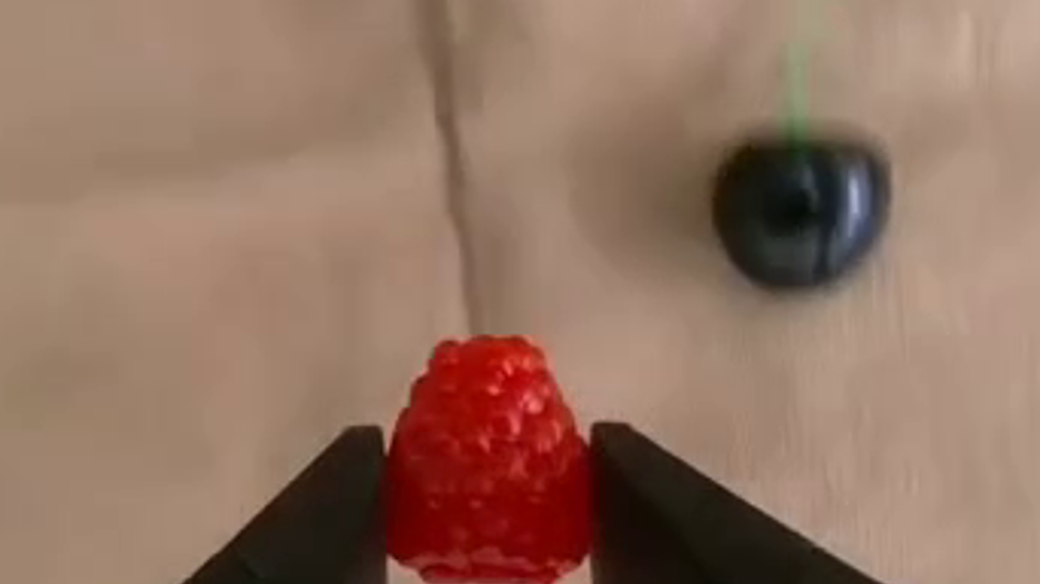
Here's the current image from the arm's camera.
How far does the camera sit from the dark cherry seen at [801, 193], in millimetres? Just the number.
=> 135
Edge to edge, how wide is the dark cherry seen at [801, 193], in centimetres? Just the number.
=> 2
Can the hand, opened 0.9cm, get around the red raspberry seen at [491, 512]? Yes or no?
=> No.
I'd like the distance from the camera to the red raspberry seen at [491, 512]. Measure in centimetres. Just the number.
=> 10
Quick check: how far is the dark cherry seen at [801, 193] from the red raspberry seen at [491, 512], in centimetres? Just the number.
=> 7
